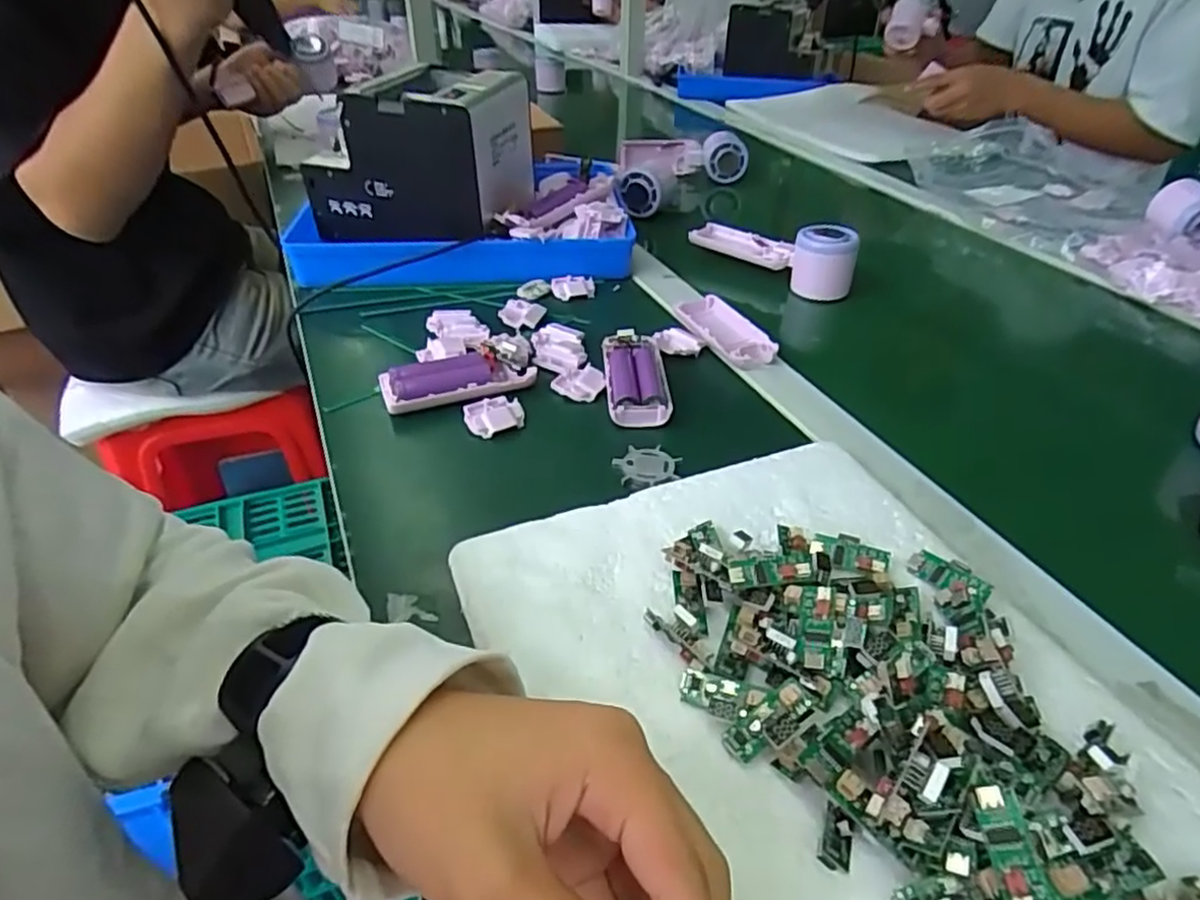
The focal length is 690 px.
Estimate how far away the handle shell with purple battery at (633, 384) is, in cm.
50.6
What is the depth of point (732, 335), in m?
0.563
